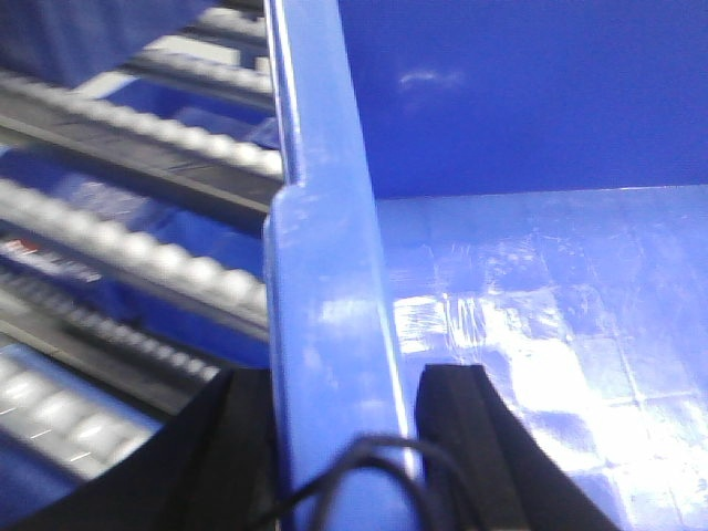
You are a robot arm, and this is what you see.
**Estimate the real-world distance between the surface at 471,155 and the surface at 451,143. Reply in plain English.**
Best guess: 0.018 metres.

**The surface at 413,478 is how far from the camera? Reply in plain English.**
About 0.092 metres.

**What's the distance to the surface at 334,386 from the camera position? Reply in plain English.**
0.100 metres, roughly.

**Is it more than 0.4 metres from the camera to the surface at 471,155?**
No.

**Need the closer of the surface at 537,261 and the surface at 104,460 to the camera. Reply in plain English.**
That's the surface at 537,261.

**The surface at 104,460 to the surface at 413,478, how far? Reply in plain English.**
Roughly 0.348 metres in a straight line.

